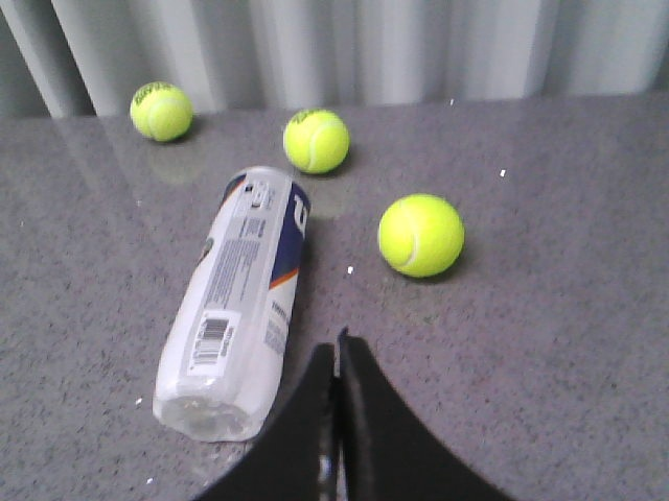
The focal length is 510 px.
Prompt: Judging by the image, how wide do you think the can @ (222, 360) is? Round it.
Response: about 7 centimeters

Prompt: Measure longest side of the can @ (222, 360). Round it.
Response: about 21 centimeters

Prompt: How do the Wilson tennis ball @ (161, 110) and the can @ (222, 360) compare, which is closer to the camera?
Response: the can

